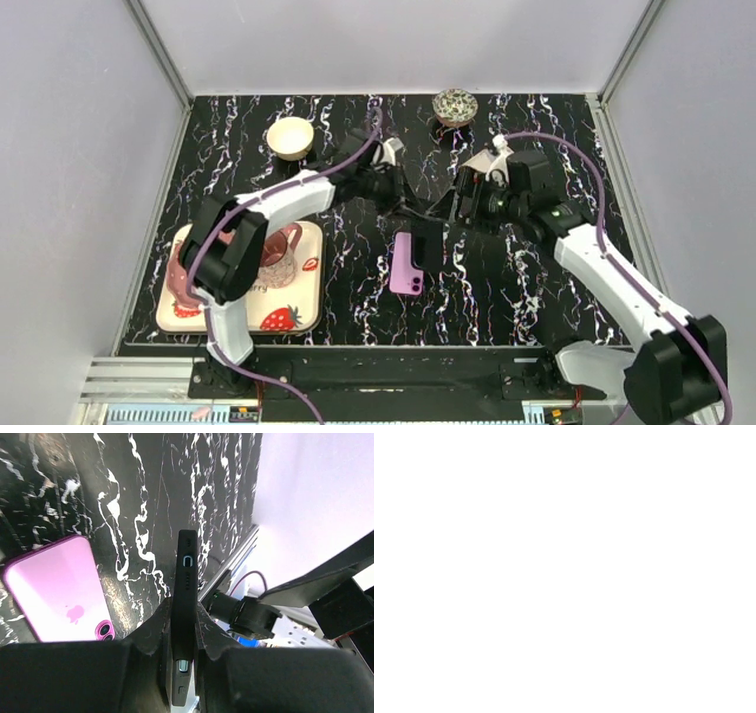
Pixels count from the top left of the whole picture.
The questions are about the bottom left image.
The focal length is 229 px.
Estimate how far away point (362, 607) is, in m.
0.195
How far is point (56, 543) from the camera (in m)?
0.183
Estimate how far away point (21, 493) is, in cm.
15.5
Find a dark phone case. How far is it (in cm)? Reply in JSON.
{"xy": [187, 579], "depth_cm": 11.8}
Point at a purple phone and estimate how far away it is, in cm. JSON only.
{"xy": [59, 584], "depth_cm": 19.6}
